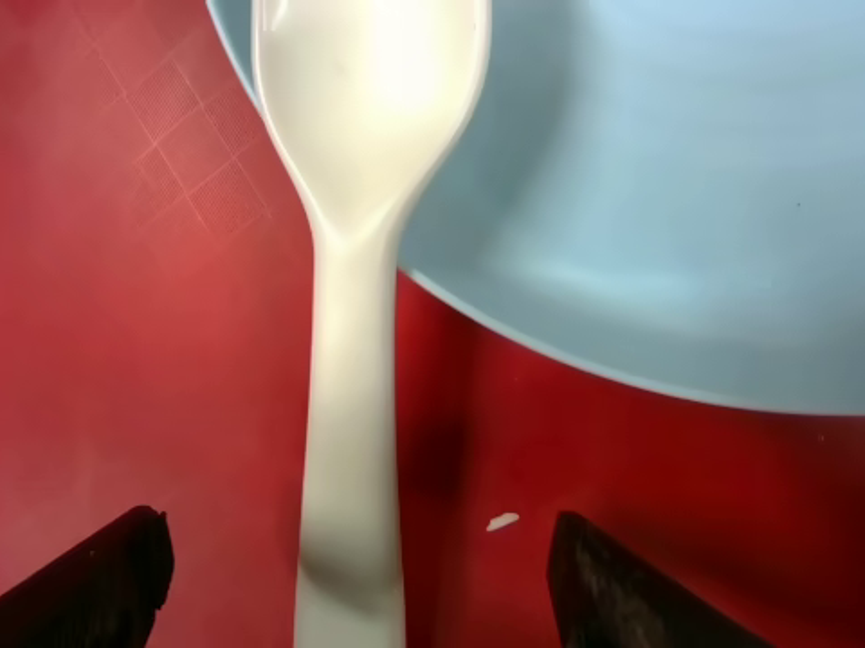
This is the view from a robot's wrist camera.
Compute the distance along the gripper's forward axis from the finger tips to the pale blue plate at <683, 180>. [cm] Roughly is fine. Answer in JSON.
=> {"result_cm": 3}
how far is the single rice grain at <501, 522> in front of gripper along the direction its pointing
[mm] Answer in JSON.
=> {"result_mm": 14}
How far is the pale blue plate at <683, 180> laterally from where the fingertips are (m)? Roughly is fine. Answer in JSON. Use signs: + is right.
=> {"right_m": 0.06}
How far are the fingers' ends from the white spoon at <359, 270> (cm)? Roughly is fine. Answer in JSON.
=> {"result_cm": 4}
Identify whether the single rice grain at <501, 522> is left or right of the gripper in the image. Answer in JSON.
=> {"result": "right"}
